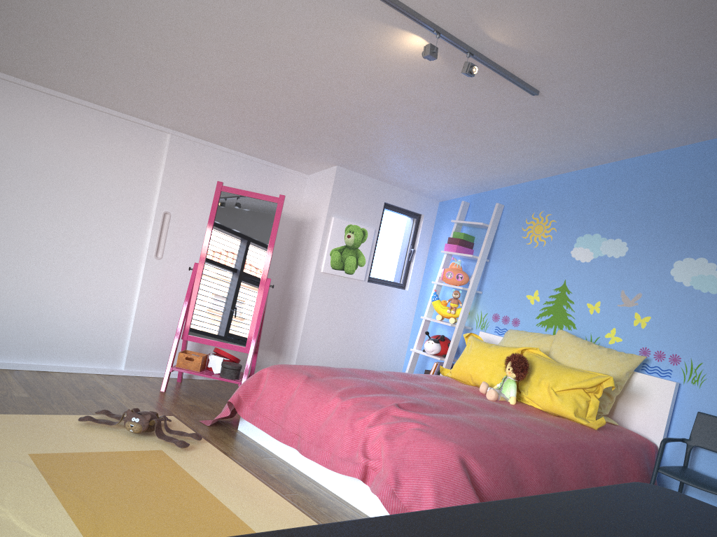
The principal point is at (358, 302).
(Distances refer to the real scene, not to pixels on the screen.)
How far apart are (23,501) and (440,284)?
3564mm

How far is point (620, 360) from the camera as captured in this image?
3954 mm

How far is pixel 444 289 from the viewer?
543 centimetres

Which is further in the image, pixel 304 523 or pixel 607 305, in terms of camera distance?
pixel 607 305

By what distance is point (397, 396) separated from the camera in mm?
3217

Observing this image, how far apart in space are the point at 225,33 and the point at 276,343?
2652 millimetres

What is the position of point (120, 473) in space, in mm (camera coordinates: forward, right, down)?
(2646, -1015, 728)

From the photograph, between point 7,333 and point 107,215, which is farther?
point 107,215

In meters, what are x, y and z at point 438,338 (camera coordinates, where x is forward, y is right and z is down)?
(5.07, 0.66, 0.29)

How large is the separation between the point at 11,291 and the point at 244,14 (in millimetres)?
2293

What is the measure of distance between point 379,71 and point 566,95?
1065 mm

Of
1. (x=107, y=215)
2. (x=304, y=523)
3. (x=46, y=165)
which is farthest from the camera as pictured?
(x=107, y=215)

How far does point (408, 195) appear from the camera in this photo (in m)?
5.36

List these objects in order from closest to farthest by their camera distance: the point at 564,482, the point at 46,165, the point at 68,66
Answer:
the point at 564,482 → the point at 68,66 → the point at 46,165

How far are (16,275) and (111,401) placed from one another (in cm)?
102

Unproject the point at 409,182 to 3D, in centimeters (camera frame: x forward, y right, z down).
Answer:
(511, 42, -99)

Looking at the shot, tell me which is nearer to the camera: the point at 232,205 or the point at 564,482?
the point at 564,482

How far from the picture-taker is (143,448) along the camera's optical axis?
300cm

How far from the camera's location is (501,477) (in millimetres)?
2688

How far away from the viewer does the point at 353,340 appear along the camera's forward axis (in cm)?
524

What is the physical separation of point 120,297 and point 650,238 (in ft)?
11.9

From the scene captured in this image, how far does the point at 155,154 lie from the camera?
4295 mm

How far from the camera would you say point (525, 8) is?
2.71 m
